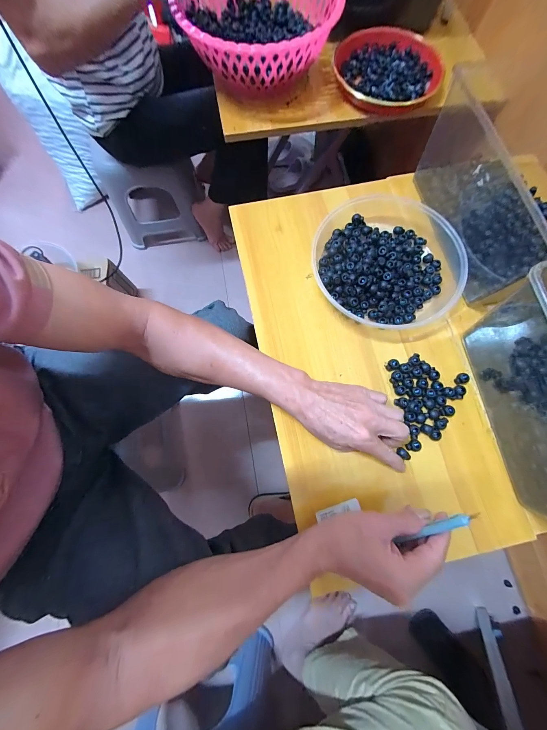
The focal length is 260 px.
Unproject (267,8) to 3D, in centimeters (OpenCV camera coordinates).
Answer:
(-1.2, -72.8, 52.9)

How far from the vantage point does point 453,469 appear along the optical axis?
34.8 cm

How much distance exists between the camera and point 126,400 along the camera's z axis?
446 millimetres

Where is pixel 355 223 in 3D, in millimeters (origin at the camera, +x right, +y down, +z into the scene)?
(136, -236, 432)

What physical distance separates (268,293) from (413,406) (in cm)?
27.9

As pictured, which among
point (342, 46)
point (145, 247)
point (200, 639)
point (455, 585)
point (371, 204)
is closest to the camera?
point (200, 639)

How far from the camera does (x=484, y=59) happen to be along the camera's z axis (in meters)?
0.614

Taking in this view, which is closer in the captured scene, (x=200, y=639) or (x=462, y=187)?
(x=200, y=639)

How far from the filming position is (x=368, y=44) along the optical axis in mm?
551

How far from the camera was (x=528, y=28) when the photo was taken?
0.587 m

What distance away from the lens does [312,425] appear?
0.321 metres

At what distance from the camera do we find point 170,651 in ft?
0.806

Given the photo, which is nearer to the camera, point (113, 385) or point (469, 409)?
point (469, 409)

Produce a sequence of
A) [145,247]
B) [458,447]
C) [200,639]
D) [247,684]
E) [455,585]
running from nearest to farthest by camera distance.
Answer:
1. [200,639]
2. [458,447]
3. [247,684]
4. [455,585]
5. [145,247]

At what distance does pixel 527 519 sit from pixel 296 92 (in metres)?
0.837

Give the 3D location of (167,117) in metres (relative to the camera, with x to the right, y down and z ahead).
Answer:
(-0.272, -0.636, 0.664)

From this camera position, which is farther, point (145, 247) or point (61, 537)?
point (145, 247)

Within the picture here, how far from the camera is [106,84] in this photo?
0.567 m

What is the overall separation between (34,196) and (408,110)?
1425 millimetres

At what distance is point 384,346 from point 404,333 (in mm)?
36

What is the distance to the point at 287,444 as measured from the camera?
365 mm

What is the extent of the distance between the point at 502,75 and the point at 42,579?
1.392m

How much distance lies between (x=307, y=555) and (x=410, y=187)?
1.949ft
